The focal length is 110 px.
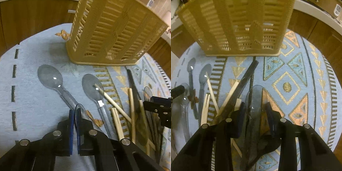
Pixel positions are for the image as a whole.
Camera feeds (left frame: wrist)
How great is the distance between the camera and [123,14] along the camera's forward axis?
0.110 metres

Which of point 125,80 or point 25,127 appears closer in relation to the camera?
point 25,127

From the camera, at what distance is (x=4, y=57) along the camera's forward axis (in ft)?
0.472

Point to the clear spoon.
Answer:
(83, 112)

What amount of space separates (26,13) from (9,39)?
12.3cm

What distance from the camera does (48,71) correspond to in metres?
0.160

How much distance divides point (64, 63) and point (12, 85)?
96mm

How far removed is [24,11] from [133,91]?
0.371 metres

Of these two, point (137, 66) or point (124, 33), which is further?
point (137, 66)

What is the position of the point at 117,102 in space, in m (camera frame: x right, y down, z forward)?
(0.056, 0.029, 0.177)

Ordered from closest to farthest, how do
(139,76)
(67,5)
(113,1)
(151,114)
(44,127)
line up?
(113,1) < (44,127) < (151,114) < (139,76) < (67,5)

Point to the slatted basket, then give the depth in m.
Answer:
(113, 33), 0.141 m

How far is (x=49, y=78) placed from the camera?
15.6 centimetres

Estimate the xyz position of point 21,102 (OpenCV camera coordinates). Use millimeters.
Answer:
(-87, 24, 123)

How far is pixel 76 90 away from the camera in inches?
6.37

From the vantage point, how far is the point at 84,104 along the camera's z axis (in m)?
0.154

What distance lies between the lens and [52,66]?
16.8 centimetres

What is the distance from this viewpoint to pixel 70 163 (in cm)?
10.6

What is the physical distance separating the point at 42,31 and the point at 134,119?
0.879ft
